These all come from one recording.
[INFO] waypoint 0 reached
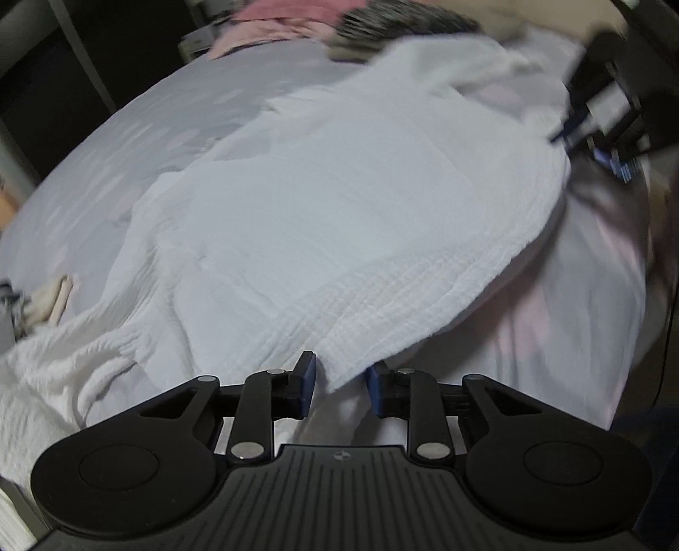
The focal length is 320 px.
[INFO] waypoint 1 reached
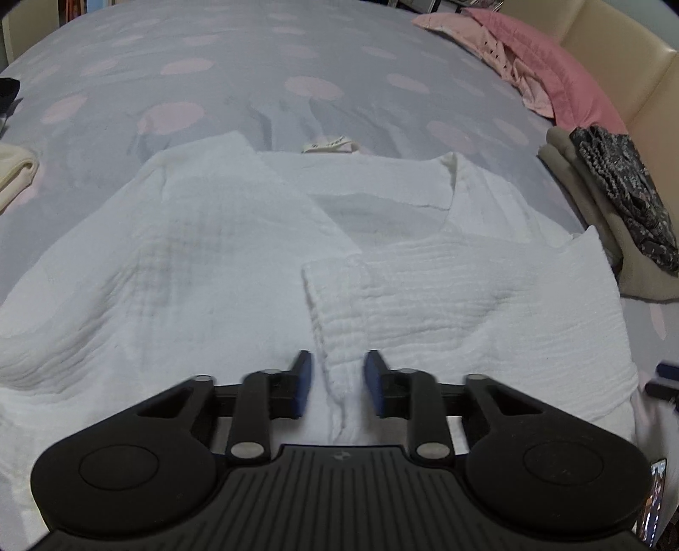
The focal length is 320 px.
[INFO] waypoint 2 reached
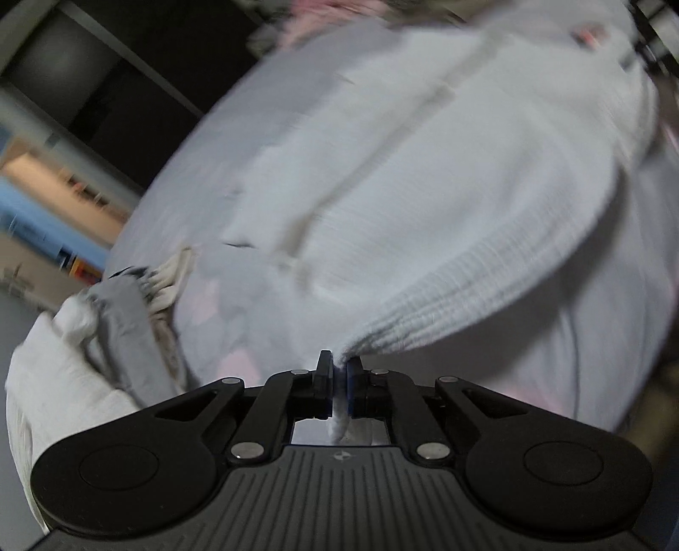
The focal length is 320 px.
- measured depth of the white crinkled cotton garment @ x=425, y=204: 9.9 inches
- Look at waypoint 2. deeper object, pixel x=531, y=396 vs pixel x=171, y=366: Pixel x=171, y=366
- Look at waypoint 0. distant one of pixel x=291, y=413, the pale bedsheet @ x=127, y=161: The pale bedsheet @ x=127, y=161
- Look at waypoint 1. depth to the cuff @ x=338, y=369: 6.0 inches
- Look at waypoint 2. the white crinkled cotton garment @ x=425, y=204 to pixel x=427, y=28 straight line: 20.7 inches
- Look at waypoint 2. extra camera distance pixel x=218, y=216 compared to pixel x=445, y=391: 17.2 inches
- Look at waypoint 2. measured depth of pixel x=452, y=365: 7.4 inches
